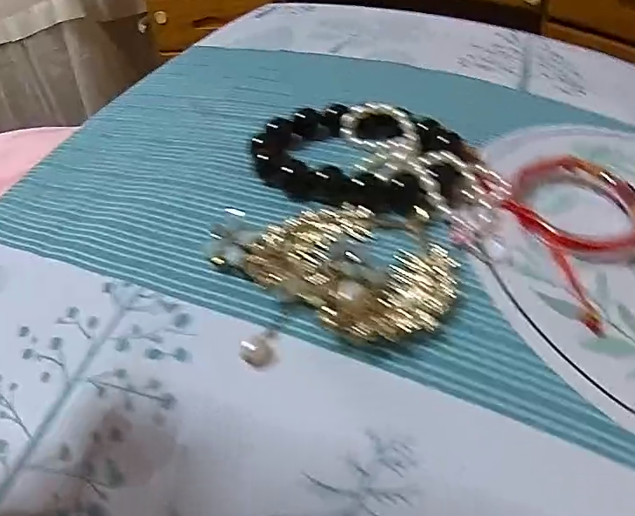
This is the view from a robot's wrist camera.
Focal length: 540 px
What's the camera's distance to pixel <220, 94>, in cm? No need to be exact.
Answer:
31 cm
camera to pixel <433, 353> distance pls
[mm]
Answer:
160 mm
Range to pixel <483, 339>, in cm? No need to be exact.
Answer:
16 cm
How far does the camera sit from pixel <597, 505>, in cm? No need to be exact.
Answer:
12 cm
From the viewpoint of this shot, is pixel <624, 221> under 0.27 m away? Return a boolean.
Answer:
true
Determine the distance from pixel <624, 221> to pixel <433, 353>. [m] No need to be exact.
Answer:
0.12 m
